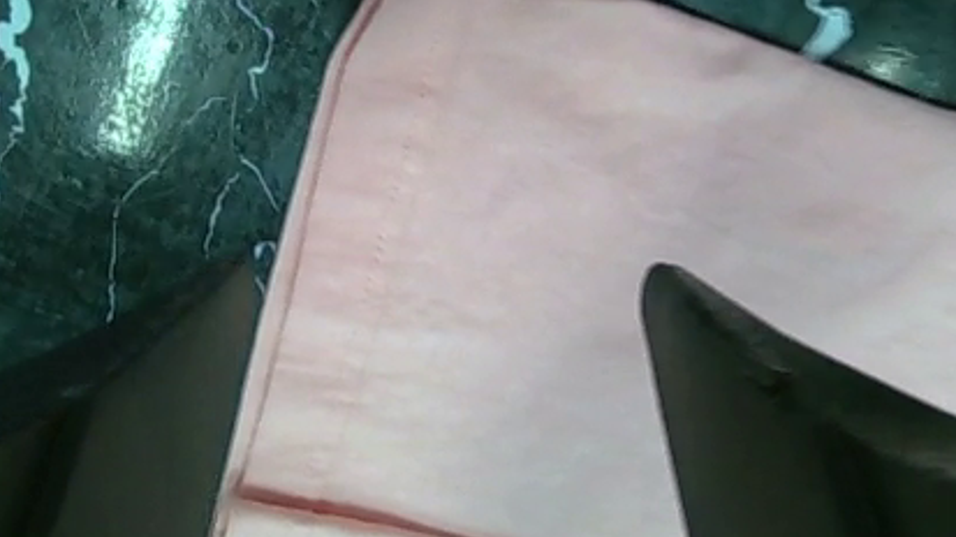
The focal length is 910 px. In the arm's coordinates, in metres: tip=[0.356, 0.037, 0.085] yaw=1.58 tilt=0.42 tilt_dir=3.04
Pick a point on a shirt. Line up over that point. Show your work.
Shirt: pixel (503, 304)
Where the gripper would land: (436, 116)
Gap right in the image ≈ 0.017 m
Gap up in the image ≈ -0.055 m
Image right, in the arm's axes = (cos(yaw), sin(yaw)) = (cos(1.58), sin(1.58)) = (-0.009, 1.000)
Image up, in the arm's axes = (-sin(yaw), cos(yaw)) = (-1.000, -0.009)
Move = gap right * image right + gap up * image up = 0.017 * (-0.009, 1.000) + (-0.055) * (-1.000, -0.009) = (0.055, 0.017) m
New position = tip + move = (0.356, 0.037) + (0.055, 0.017) = (0.411, 0.054) m
Length of the move = sqrt(0.055^2 + 0.017^2) = 0.058 m
Lined up before moving (within 0.02 m)? 0.058 >= 0.02, so no
